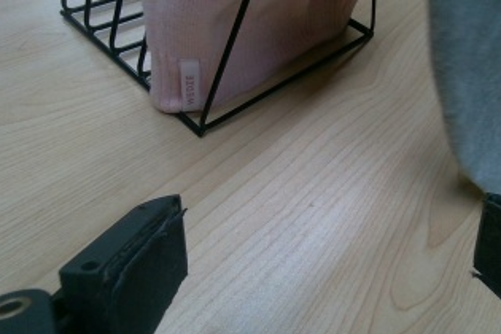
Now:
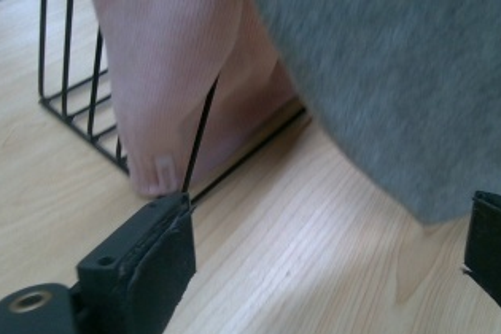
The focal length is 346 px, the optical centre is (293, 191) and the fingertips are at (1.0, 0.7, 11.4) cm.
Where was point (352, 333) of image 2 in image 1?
[377, 270]
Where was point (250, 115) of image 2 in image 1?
[292, 40]
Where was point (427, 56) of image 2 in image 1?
out of view
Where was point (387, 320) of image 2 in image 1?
[416, 262]
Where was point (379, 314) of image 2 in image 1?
[408, 255]
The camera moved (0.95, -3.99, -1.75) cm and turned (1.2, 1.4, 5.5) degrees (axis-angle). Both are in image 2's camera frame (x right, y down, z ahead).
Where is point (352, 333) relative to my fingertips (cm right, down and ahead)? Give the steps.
Match in image 1: (377, 270)
Lens distortion: small
With the camera's turn undone = (377, 270) rotated by (-1.2, -1.4, -5.5) degrees = (376, 269)
Shift in y = 269 - 333 = -64 px
Pixels from centre = 269 - 191 = 78 px
Depth = (focal length × move down - pixels from centre × move ahead) / shift = (346 × (-3.99) - 78 × (-1.75)) / (-64) = (-1380.54 - (-136.5)) / (-64) = -1244.04 / (-64) = 19.4 cm
Right of the camera = (x - centre x) × depth / focal length = (352 - 293) × 19.4 / 346 = 3.3 cm
Down from the camera = (y - centre y) × depth / focal length = (333 - 191) × 19.4 / 346 = 8.0 cm
Offset = (right, down, depth) - fingertips = (3.3, 8.0, 19.4) - (1.0, 0.7, 11.4) = (2.3, 7.3, 8.0) cm
Between the fingers? no
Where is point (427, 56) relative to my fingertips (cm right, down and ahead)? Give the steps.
Match in image 1: out of view, so can't triangulate
Depth by eye ≈ 14.4 cm
Right of the camera = (x - centre x) × depth / focal length = (427 - 293) × 14.4 / 346 = 5.6 cm
Down from the camera = (y - centre y) × depth / focal length = (56 - 191) × 14.4 / 346 = -5.6 cm
Offset = (right, down, depth) - fingertips = (5.6, -5.6, 14.4) - (1.0, 0.7, 11.4) = (4.6, -6.3, 3.0) cm
Between the fingers? no
